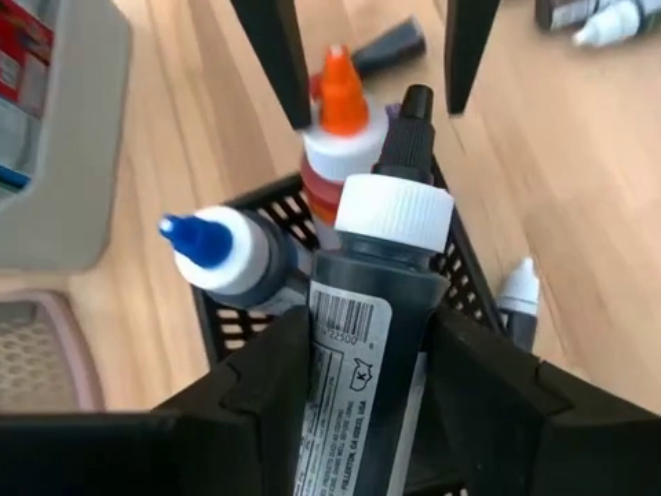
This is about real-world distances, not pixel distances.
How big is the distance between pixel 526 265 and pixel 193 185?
187 millimetres

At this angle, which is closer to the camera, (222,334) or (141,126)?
(222,334)

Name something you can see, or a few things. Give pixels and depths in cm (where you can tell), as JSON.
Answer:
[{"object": "white-capped black bottle", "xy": [371, 303], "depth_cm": 9.4}, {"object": "black mesh basket", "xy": [247, 320]}]

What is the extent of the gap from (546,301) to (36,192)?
24.8cm

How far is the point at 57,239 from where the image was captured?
0.774 feet

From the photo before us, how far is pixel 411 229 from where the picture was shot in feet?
0.320

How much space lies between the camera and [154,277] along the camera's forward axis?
0.259 meters

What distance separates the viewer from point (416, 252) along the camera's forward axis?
100mm

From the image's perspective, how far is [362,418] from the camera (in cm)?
9.5

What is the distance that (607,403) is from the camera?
6.0 centimetres

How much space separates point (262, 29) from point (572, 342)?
18.3 centimetres

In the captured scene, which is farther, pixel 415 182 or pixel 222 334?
pixel 222 334

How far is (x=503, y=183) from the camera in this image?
22.1 cm

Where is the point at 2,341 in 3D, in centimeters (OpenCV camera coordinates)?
(-16.9, 4.8, 22.7)

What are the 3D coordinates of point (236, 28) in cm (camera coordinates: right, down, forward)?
(-5.9, -13.7, 27.8)

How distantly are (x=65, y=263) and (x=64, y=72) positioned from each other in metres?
0.105

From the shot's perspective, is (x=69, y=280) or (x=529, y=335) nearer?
(x=529, y=335)

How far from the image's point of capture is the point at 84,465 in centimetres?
3.5
